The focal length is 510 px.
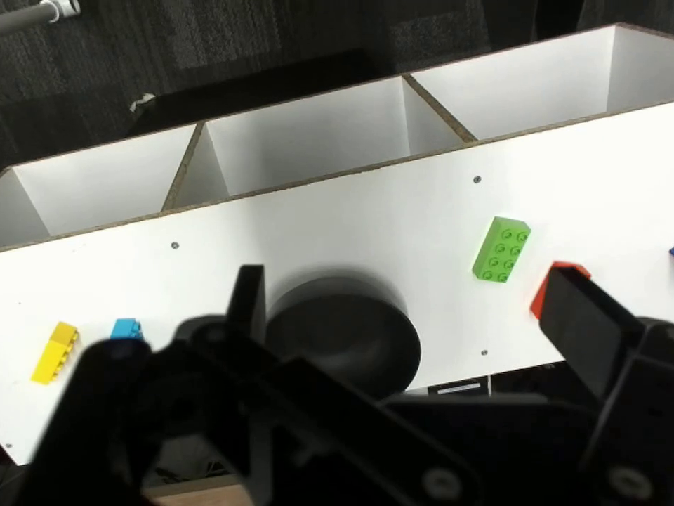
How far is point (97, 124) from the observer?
1231 millimetres

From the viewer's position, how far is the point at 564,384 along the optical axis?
4.443 feet

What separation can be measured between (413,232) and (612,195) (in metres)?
0.198

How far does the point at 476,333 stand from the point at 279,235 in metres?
0.259

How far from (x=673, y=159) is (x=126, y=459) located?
57.1 cm

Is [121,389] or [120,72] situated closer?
[121,389]

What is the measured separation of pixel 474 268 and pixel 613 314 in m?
0.425

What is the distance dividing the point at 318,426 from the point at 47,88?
4.420 feet

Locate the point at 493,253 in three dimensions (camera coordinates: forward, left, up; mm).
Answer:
(532, -158, 0)

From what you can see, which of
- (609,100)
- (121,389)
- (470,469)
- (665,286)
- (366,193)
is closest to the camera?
(470,469)

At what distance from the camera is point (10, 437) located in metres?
0.615

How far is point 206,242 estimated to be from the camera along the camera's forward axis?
1.647ft

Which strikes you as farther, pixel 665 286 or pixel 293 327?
pixel 665 286

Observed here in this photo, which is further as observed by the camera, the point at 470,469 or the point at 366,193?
the point at 366,193

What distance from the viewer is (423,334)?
591mm

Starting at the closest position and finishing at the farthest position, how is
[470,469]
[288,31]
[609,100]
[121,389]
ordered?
1. [470,469]
2. [121,389]
3. [609,100]
4. [288,31]

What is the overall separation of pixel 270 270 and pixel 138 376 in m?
0.431

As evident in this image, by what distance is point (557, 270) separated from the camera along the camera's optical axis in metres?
0.157

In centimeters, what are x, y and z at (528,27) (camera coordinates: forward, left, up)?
(121.9, -43.9, 52.0)

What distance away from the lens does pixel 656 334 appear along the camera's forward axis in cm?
12.0

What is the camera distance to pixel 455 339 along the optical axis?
1.969 feet

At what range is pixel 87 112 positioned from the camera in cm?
121.1

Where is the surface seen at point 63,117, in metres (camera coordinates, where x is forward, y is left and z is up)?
(1.210, 0.660, 0.328)
